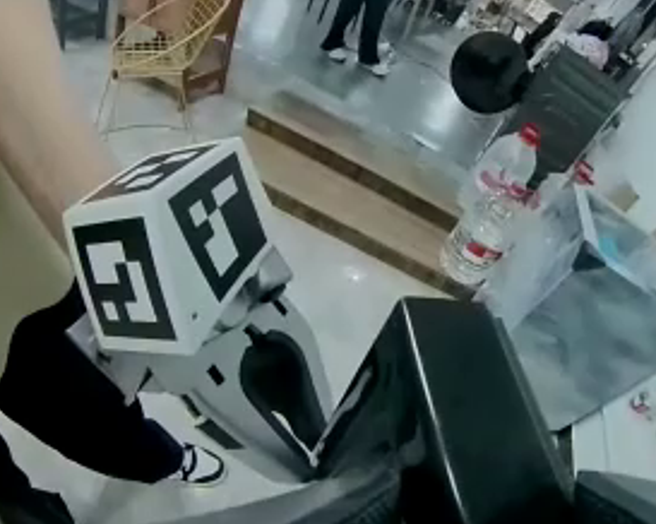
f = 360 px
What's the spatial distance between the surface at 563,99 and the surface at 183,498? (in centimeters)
Straight line: 239.9 cm.
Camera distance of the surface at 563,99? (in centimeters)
Roughly 167.7 cm from the viewpoint.
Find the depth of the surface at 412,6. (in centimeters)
I'd estimate 375.3 cm.
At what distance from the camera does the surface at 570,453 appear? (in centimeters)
That's 106.9 cm.
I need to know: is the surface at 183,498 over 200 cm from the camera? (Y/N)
N
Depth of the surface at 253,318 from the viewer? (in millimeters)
It's 241 mm away.
